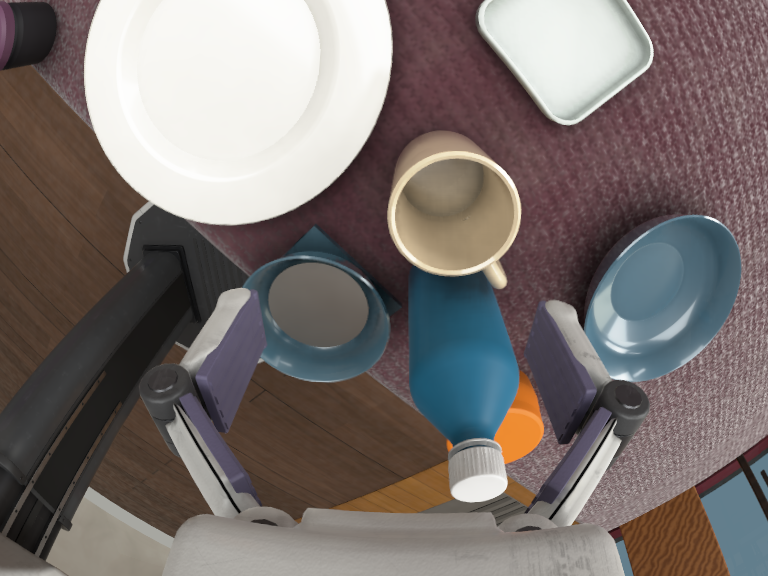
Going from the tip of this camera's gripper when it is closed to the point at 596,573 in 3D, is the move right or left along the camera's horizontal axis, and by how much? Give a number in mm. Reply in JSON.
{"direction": "right", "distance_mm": 26}

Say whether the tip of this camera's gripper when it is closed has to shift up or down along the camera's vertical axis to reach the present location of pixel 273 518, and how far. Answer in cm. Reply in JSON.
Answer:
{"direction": "down", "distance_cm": 3.0}

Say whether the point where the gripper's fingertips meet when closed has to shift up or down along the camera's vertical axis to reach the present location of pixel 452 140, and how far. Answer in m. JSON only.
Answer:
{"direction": "up", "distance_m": 0.103}

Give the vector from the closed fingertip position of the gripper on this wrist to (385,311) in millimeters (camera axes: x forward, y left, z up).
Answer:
(170, 4, -6)

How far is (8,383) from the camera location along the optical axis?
5.863 feet

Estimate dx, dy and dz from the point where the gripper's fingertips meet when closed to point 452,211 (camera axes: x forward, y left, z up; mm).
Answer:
(164, -49, 72)

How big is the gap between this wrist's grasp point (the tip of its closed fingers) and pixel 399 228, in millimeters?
108

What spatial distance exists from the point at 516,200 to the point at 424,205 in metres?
0.10

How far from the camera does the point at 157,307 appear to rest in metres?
0.81

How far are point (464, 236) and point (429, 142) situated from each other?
0.230 feet

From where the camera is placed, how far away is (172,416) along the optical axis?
0.09 metres

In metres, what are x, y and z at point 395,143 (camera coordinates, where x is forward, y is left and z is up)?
(0.279, -0.009, 0.108)

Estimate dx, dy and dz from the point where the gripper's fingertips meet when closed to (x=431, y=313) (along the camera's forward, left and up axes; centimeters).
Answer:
(11.1, -2.5, -0.4)

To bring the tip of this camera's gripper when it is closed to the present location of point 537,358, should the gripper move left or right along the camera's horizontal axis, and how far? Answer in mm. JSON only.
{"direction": "right", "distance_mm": 48}

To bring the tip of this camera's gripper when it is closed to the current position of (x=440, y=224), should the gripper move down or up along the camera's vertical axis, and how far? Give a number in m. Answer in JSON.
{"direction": "up", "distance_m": 0.060}

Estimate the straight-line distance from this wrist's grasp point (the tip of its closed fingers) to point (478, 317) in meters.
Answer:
0.11

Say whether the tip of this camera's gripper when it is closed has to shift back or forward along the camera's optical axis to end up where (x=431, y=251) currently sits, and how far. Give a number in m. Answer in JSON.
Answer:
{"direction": "forward", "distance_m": 0.113}

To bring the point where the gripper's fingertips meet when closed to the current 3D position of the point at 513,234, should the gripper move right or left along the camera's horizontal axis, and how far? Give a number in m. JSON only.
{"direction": "right", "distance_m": 0.070}

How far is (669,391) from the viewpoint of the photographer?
408 millimetres

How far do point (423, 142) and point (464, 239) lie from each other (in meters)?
0.07
